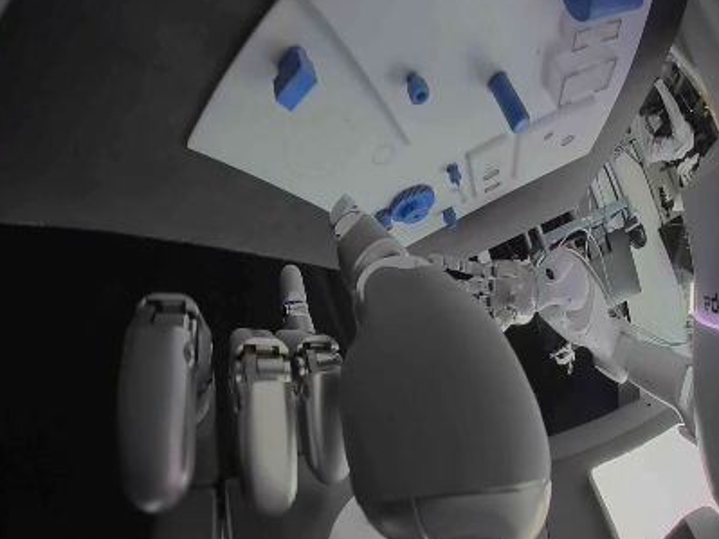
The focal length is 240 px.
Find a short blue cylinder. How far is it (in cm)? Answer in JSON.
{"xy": [500, 85], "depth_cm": 12.5}
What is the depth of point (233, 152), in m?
0.154
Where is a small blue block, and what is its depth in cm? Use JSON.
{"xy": [296, 76], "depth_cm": 9.7}
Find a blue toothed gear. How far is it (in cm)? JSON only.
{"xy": [413, 202], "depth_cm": 27.8}
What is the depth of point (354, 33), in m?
0.093
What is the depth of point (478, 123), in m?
0.189
